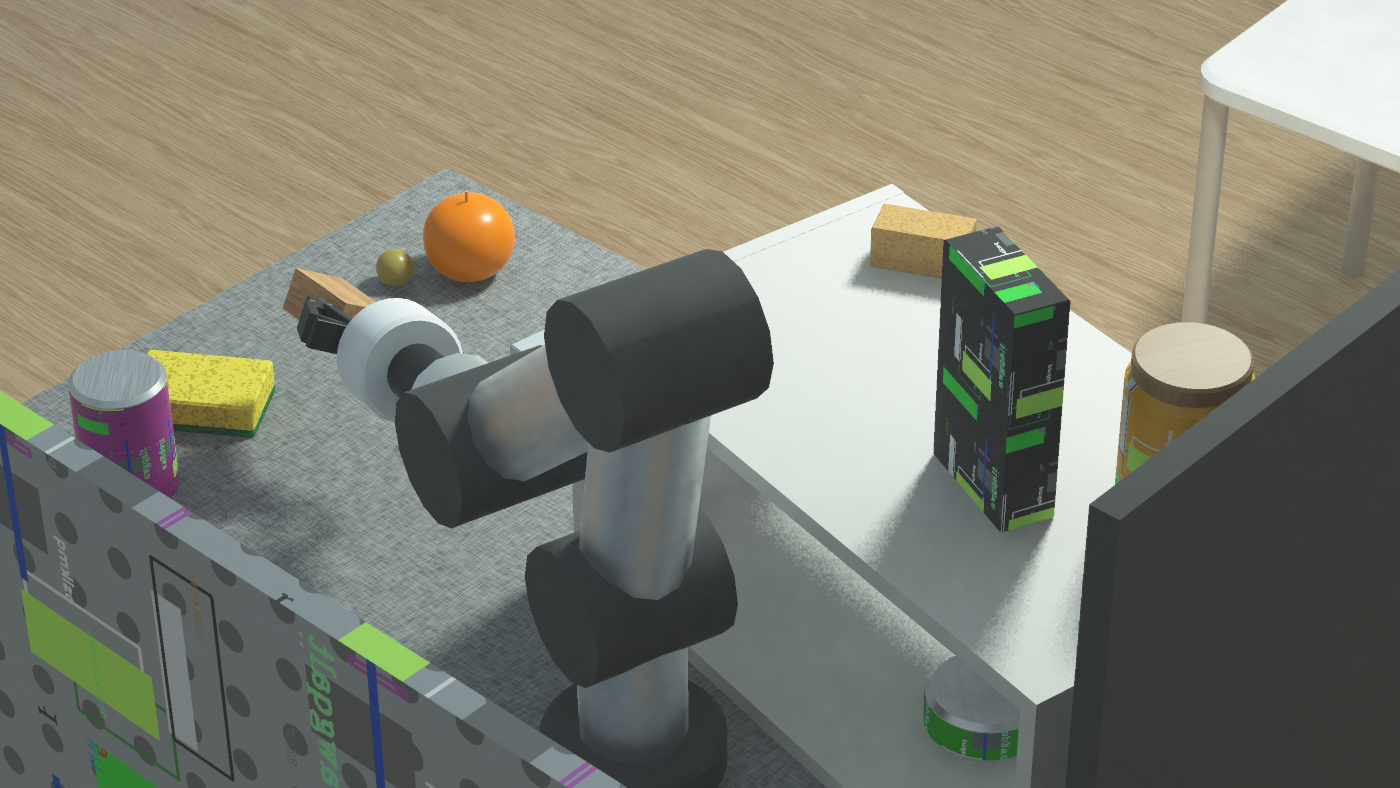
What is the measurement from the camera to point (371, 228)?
9.443ft

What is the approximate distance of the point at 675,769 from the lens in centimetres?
227.2

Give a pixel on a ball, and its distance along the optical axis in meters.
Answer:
(394, 267), 2.785 meters

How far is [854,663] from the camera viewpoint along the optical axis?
2.392m

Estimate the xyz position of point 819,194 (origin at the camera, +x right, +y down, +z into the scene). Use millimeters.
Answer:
(152, -254, 4244)

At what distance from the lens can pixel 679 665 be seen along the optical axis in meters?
2.249

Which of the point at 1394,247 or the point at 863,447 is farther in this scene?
the point at 1394,247

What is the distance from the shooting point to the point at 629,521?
2.135 metres

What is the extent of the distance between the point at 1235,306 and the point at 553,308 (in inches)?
83.15

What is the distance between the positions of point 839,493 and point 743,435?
0.090 m

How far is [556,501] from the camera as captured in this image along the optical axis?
8.427ft

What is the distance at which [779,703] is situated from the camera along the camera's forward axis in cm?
235.7

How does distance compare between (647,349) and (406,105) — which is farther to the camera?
(406,105)

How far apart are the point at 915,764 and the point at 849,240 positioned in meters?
0.402

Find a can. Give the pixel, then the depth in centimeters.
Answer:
(969, 714), 229.5 centimeters

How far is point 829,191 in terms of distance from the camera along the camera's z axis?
425.0cm

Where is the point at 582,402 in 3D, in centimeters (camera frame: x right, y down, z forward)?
(-7.3, 0.5, 206.9)

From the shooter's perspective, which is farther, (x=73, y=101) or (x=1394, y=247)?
(x=73, y=101)

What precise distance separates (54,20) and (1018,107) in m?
1.336
